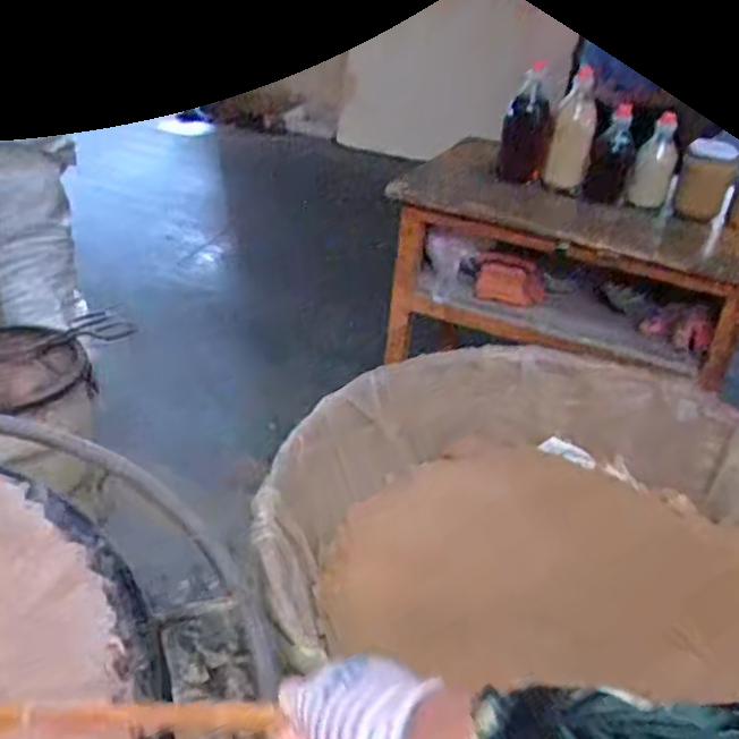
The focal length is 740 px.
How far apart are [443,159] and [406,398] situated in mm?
441

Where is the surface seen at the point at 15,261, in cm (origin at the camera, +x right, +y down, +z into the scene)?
(-78.5, -24.0, 164.4)

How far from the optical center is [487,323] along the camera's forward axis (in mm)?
1288

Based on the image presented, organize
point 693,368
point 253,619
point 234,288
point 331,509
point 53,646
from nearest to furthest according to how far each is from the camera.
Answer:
point 53,646 < point 253,619 < point 331,509 < point 693,368 < point 234,288

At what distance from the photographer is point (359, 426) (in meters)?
1.022

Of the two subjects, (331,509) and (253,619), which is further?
(331,509)

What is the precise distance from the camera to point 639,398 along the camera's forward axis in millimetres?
1150

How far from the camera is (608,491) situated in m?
1.085

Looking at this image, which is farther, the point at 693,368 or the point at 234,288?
the point at 234,288

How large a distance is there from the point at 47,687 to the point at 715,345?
1.001 metres

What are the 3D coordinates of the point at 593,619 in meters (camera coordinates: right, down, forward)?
(0.335, 0.375, 1.112)

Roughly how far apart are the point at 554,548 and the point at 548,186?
0.587 meters

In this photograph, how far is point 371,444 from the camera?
105.1 centimetres

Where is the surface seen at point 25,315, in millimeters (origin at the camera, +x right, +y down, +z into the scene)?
(-783, -122, 1689)

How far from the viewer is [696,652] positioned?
1011mm

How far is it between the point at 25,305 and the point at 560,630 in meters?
1.324

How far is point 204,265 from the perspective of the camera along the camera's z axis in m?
2.897

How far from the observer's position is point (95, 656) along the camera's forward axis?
0.541 meters

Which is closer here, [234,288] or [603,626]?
[603,626]

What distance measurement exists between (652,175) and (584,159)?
11.9 centimetres

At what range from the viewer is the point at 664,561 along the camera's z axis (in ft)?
3.398

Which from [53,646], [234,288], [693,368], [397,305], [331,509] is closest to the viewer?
[53,646]

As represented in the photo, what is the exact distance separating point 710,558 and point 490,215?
2.049 ft
